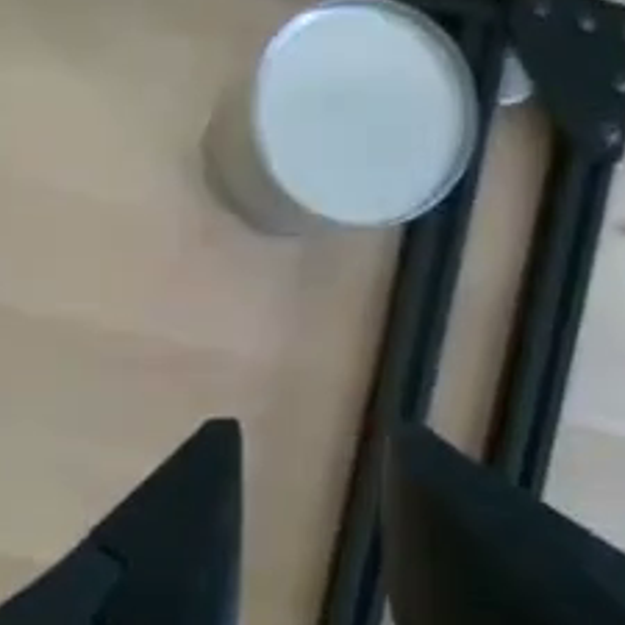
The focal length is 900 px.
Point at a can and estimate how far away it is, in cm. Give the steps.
Pixel: (340, 123)
Endpoints: (328, 1), (349, 225)
Span in the image = √((349 − 328)² + (225 − 1)²) = 225 px
Actual span ≈ 6.7 cm
Distance from the camera = focal length × actual span / span in the image = 900 × 6.7 / 225 = 26.8 cm
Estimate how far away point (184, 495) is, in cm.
8.0
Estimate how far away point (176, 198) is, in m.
0.353
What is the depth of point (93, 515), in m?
0.354
